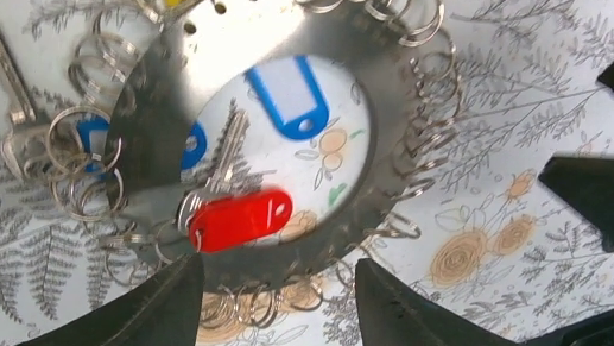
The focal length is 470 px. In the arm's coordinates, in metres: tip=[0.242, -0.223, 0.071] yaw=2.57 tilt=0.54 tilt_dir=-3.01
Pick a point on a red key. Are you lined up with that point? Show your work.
Red key: at (241, 219)
Where the gripper would land: (226, 195)
Error right in the image ≈ 0.004 m
Error up in the image ≈ -0.010 m
Image right, in the arm's axes = (cos(yaw), sin(yaw)) = (cos(2.57), sin(2.57)) = (-0.841, 0.541)
Image up, in the arm's axes = (-sin(yaw), cos(yaw)) = (-0.541, -0.841)
Move = error right × image right + error up × image up = 0.004 × (-0.841, 0.541) + (-0.010) × (-0.541, -0.841) = (0.002, 0.011) m
Goal = tip + move = (0.242, -0.223) + (0.002, 0.011) = (0.244, -0.212) m
Length of the move = √(0.002² + 0.011²) = 0.011 m
Lined up (within 0.02 m)? 0.011 < 0.02, so yes
